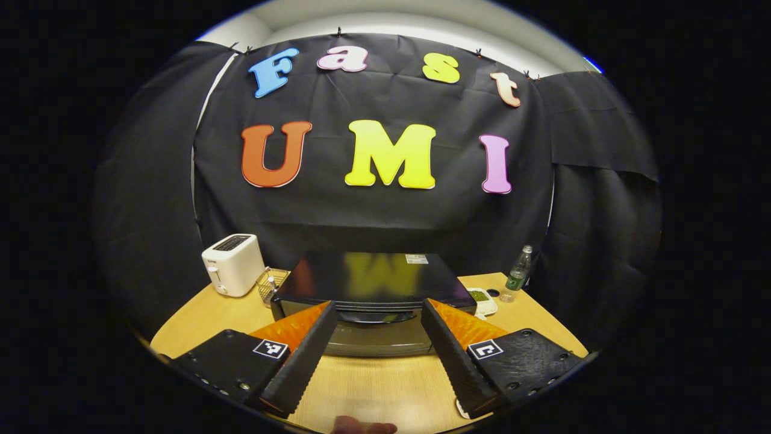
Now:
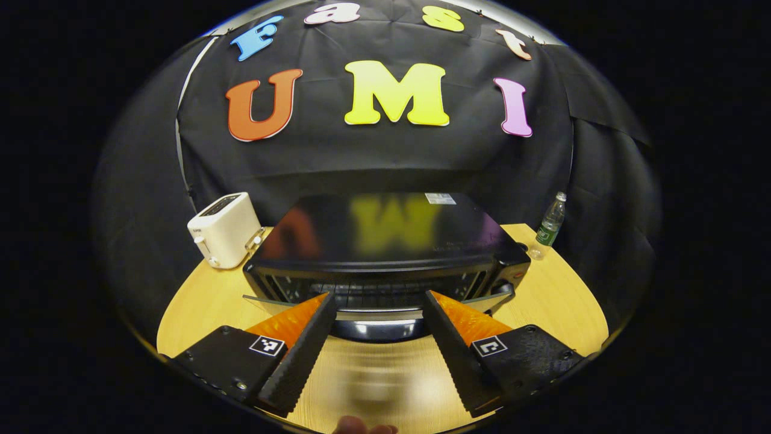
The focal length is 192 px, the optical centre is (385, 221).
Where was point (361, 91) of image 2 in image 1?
[360, 153]
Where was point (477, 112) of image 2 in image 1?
[461, 173]
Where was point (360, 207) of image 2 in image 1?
[353, 261]
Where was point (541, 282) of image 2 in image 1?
[511, 320]
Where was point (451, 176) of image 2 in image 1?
[433, 235]
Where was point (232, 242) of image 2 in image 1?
[241, 276]
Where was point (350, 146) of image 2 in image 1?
[348, 205]
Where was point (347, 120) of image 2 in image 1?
[347, 181]
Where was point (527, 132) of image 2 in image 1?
[506, 189]
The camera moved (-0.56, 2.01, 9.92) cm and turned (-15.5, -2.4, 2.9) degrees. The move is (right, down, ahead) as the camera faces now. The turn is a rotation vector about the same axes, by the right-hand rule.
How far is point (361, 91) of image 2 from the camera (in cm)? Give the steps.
Same point in image 1: (360, 153)
Lens distortion: too large to triangulate
Depth by eye ≈ 46.2 cm
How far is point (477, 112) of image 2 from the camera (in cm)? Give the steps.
Same point in image 1: (461, 173)
Lens distortion: too large to triangulate
Depth by eye ≈ 50.1 cm
